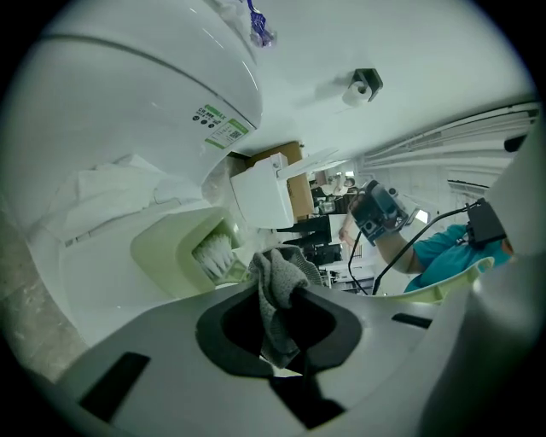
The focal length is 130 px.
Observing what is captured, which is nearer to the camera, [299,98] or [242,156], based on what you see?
[299,98]

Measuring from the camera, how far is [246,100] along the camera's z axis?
0.476 ft

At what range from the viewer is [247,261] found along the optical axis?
1150 mm

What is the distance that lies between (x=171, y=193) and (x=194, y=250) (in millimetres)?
221

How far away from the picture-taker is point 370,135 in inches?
53.43

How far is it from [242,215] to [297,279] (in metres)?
1.18

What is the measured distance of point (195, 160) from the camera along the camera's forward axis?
23.7 cm

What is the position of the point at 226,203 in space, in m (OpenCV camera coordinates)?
(-0.387, -0.116, 1.027)

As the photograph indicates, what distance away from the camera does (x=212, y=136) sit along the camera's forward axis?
19.6 cm

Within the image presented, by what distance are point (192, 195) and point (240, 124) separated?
21.2 centimetres

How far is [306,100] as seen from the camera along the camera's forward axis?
54.9cm

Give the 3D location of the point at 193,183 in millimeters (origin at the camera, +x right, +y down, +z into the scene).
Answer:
(-211, -89, 303)

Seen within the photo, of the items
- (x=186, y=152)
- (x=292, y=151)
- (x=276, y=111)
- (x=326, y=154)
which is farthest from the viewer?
(x=292, y=151)

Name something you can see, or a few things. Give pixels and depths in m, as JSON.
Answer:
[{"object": "grey cloth", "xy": [276, 290], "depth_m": 0.081}]

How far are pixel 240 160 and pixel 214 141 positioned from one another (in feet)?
4.09

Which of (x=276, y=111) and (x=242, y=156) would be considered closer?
(x=276, y=111)

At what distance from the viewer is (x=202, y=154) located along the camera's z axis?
9.18 inches

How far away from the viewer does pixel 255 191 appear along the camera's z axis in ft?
3.57
